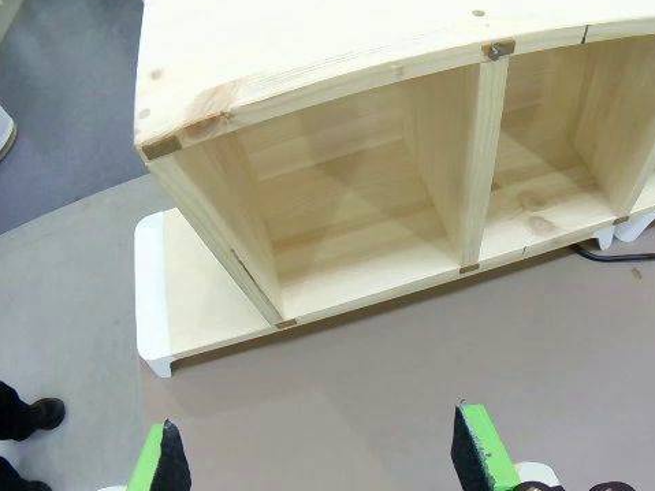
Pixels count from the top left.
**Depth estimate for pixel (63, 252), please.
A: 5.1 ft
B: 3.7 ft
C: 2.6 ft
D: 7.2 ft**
A

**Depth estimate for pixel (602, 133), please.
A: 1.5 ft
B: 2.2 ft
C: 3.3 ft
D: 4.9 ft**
A

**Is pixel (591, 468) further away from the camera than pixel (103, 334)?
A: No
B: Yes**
A

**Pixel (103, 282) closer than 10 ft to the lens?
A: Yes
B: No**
A

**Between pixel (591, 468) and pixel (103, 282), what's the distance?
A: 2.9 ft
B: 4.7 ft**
B

